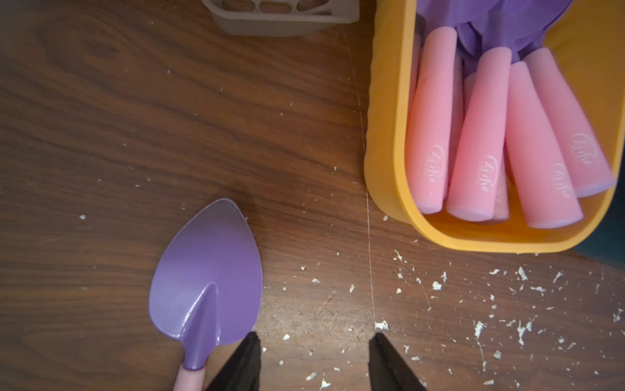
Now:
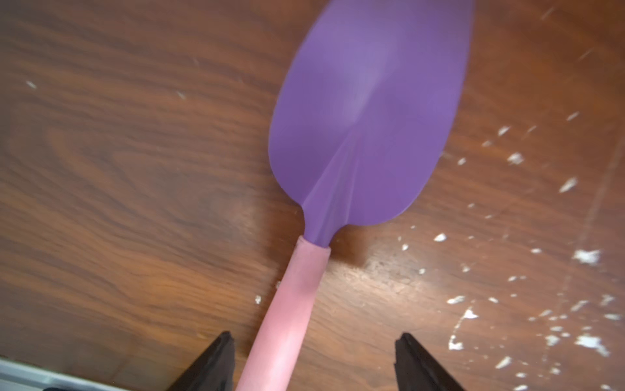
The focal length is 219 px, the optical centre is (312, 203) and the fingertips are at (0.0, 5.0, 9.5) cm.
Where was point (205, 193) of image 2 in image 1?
[104, 348]
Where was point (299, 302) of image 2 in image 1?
out of view
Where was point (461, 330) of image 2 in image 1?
out of view
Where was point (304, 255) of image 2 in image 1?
[183, 380]
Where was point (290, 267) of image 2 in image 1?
[174, 389]
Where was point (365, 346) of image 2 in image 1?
out of view
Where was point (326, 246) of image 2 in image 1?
[200, 368]
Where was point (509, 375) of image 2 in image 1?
out of view
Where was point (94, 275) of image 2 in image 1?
out of view
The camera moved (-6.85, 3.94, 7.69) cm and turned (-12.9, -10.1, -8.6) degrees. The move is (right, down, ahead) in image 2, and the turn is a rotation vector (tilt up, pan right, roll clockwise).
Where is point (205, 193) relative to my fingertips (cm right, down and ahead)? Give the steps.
In image 1: (104, 348)
Lens distortion: small, but non-square pixels can throw off triangulation
Depth by eye ≈ 11.0 cm
Right of the camera = (x − centre x) × depth ÷ focal length = (205 − 312) × 11.0 ÷ 219 = -5.4 cm
Down from the camera = (y − centre y) × depth ÷ focal length = (193 − 203) × 11.0 ÷ 219 = -0.5 cm
Offset = (right, down, depth) − fingertips = (-5.4, -0.5, 11.0) − (0.0, 5.0, 9.5) = (-5.4, -5.5, 1.5) cm
Between the fingers? no
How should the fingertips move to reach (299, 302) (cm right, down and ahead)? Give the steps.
In image 1: out of view, so can't triangulate
Depth by eye ≈ 10.5 cm
Right of the camera ≈ -0.6 cm
Down from the camera ≈ 4.5 cm
Offset = (right, down, depth) − fingertips = (-0.6, 4.5, 10.5) − (0.0, 5.0, 9.5) = (-0.6, -0.5, 1.0) cm
Between the fingers? maybe
